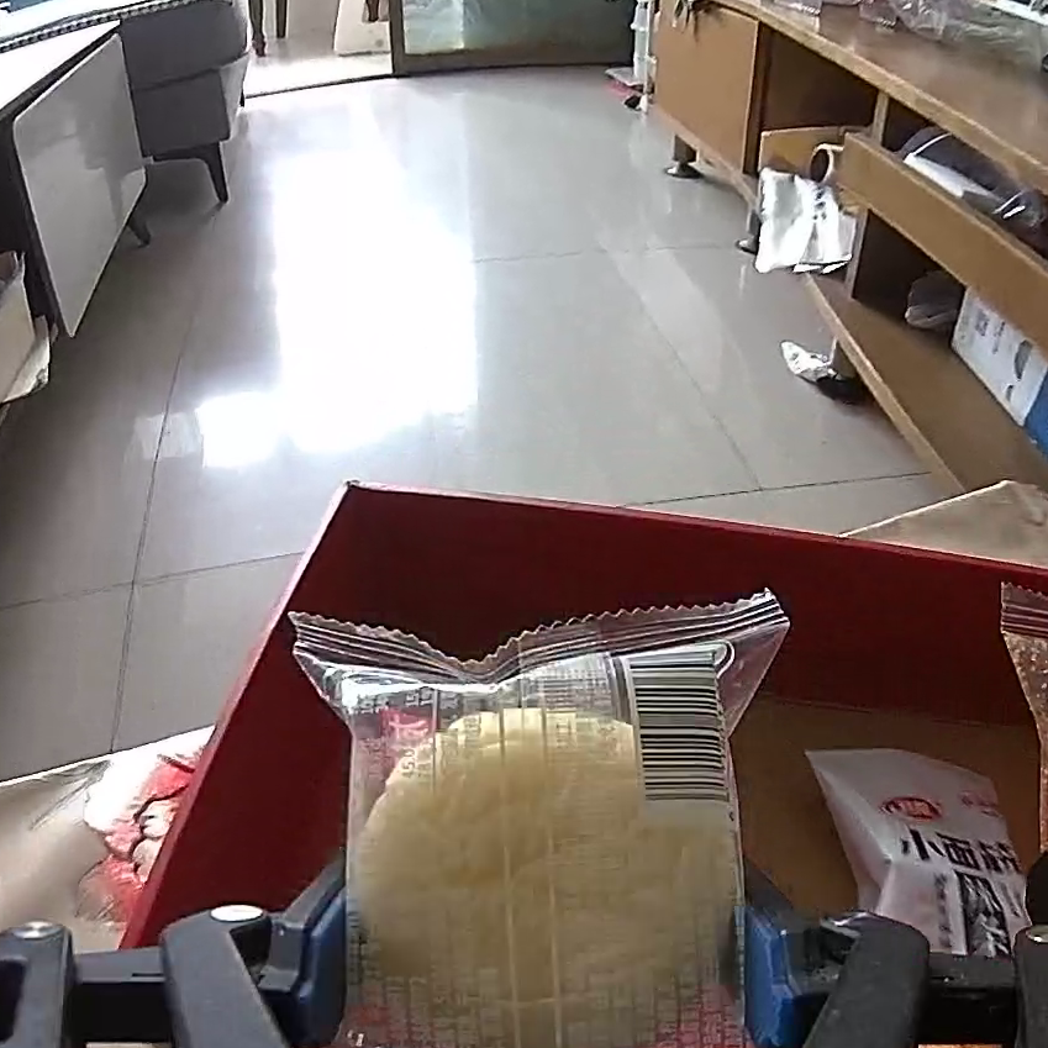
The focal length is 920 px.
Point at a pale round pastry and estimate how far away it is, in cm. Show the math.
Location: (540, 911)
Endpoints: (349, 888), (736, 888)
Span in the image = 736 - 349 = 387 px
Real span ~ 5.2 cm
Distance = focal length * real span / span in the image = 920 * 5.2 / 387 = 12.4 cm
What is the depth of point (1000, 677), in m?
0.289
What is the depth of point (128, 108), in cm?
111.3
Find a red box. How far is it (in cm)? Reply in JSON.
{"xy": [890, 654], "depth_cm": 29.1}
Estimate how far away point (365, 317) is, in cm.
108.0
